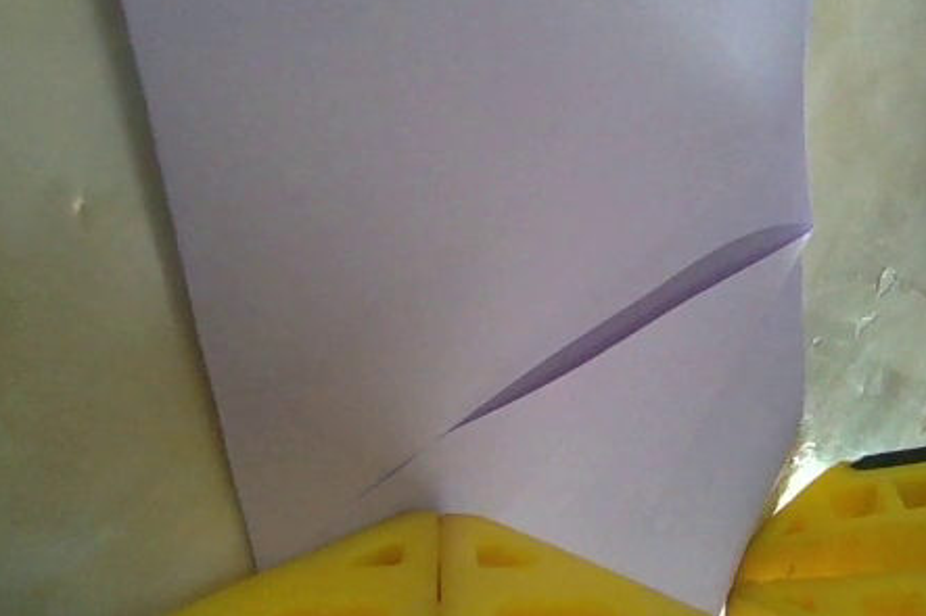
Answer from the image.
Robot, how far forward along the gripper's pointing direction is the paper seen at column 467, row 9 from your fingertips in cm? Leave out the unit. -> 0.8
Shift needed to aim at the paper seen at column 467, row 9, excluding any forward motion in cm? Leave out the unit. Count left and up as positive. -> (-0.2, 5.9)
